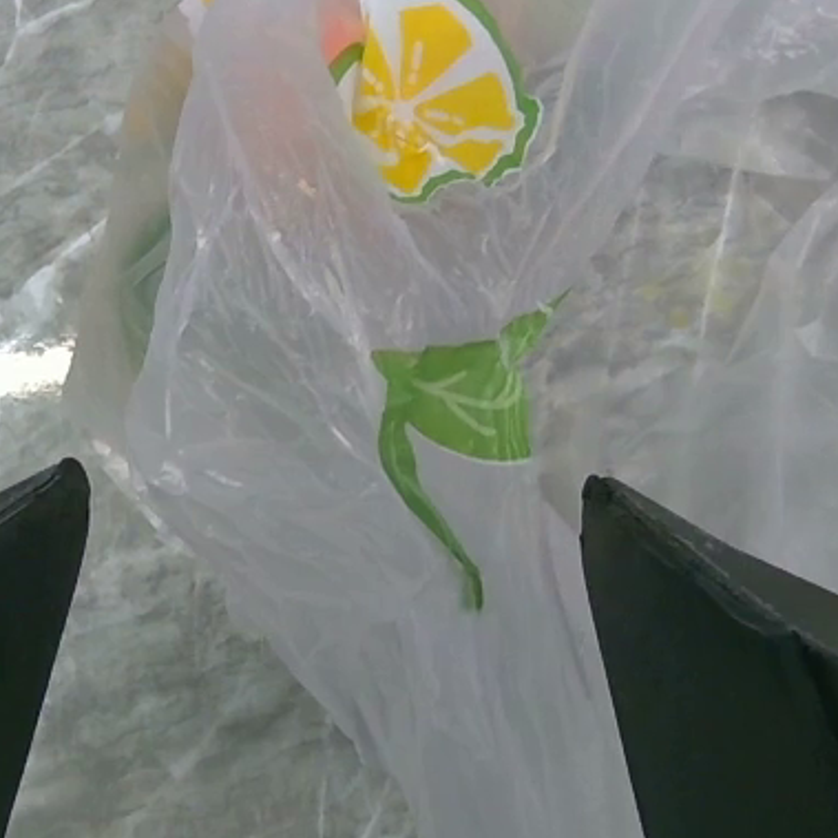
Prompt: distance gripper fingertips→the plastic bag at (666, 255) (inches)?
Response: 10.2 inches

